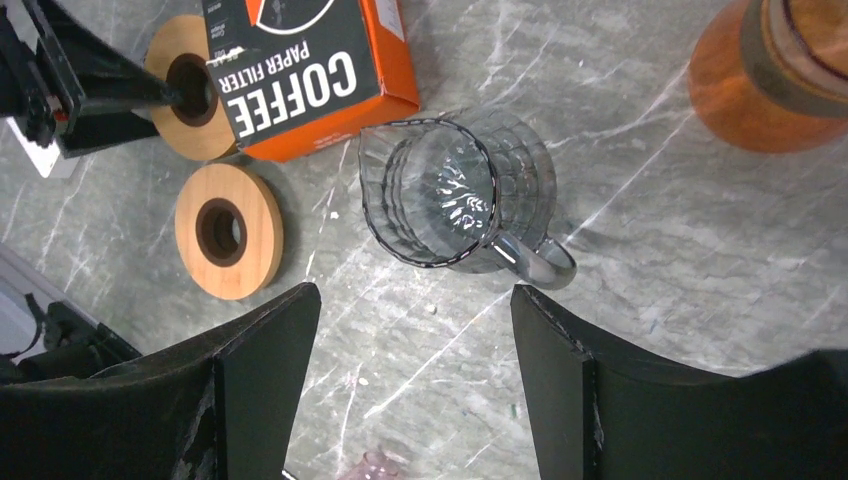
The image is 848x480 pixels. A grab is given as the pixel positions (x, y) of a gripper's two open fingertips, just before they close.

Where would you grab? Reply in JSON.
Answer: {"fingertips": [[473, 271], [476, 110]]}

